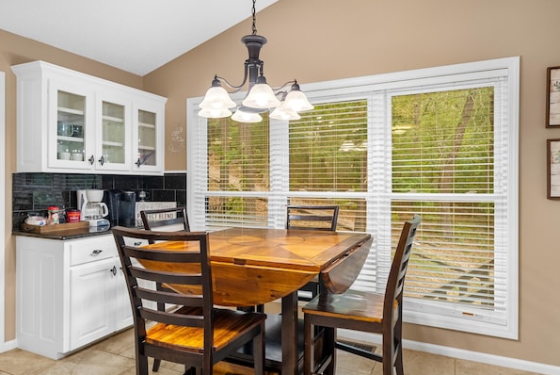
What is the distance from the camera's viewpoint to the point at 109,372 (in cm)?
258

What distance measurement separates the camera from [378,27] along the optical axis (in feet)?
9.84

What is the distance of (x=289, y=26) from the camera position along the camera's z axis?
10.9 ft

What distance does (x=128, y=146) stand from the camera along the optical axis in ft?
11.5

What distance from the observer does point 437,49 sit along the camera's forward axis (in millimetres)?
2817

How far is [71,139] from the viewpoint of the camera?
9.89ft

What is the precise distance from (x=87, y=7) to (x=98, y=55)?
2.02 ft

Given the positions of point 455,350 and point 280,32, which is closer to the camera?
point 455,350

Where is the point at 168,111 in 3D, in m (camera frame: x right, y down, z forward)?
(-1.08, -0.74, 3.92)

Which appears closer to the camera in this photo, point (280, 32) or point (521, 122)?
point (521, 122)

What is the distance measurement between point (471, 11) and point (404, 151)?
1.03m

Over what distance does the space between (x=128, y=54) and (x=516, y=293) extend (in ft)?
11.6

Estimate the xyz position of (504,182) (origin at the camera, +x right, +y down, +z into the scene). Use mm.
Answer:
(1490, -35, 2670)

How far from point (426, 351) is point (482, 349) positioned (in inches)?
14.4

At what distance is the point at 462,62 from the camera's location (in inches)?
108

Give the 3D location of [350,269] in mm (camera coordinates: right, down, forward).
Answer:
(365, 421, 2092)

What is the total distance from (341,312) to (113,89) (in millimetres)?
2565

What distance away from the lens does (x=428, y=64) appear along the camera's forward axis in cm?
284

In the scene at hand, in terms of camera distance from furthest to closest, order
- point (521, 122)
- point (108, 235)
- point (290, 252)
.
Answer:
point (108, 235) → point (521, 122) → point (290, 252)

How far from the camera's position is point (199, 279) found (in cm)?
163

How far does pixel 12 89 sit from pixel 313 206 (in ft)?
7.58

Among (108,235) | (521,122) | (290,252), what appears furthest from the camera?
(108,235)

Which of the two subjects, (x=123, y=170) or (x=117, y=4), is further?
(x=123, y=170)
